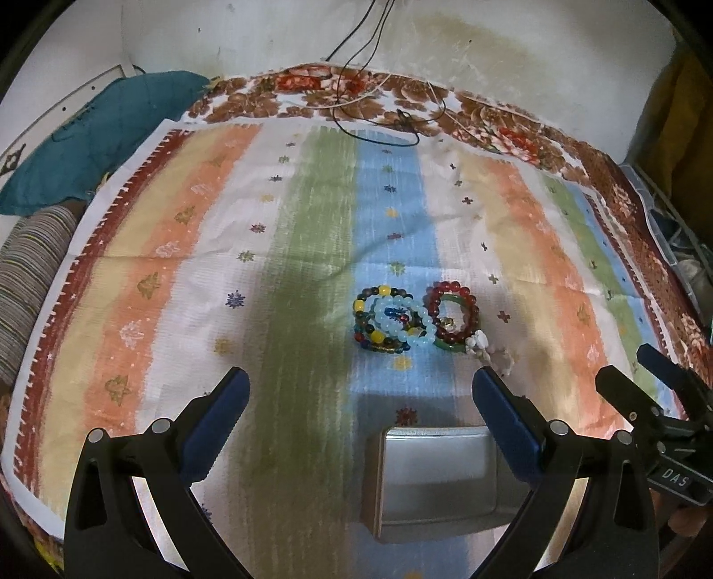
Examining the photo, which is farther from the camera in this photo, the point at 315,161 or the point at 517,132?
the point at 517,132

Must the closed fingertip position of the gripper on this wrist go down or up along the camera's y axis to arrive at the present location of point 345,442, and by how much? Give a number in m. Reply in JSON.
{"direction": "down", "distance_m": 0.100}

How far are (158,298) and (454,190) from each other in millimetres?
497

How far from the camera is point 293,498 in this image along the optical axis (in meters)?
0.183

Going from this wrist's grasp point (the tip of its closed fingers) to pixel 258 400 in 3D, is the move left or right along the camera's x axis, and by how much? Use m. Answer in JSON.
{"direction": "left", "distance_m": 0.096}

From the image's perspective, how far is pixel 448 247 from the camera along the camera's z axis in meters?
0.367

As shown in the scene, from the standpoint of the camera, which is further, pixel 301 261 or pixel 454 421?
pixel 301 261

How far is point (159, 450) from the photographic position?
0.171 feet

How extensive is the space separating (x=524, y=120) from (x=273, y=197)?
2.945 ft

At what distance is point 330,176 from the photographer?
42.7 centimetres

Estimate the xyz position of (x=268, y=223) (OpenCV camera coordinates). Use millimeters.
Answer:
(-128, -96, 353)

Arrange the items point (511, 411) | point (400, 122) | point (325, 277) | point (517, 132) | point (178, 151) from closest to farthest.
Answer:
1. point (511, 411)
2. point (325, 277)
3. point (178, 151)
4. point (400, 122)
5. point (517, 132)

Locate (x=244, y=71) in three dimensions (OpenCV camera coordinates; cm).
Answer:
(-37.7, -71.5, 60.5)

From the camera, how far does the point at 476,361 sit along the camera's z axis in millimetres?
284

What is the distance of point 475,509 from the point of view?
0.191 metres

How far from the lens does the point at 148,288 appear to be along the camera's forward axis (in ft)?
0.885

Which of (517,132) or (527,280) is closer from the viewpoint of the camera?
(527,280)

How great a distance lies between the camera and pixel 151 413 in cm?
19.5

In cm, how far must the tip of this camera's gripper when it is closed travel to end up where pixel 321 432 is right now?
13.5

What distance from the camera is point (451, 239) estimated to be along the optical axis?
14.77 inches

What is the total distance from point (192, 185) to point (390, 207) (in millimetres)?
341

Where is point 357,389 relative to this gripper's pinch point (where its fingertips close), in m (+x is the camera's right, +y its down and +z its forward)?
(-0.004, 0.058, 0.124)

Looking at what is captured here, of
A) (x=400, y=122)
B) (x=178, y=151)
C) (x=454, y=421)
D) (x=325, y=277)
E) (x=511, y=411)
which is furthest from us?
(x=400, y=122)

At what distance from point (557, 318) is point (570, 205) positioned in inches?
16.98

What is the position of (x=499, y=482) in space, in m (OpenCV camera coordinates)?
(0.143, 0.196, 0.207)

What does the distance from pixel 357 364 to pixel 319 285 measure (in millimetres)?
102

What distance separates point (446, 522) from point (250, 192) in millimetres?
497
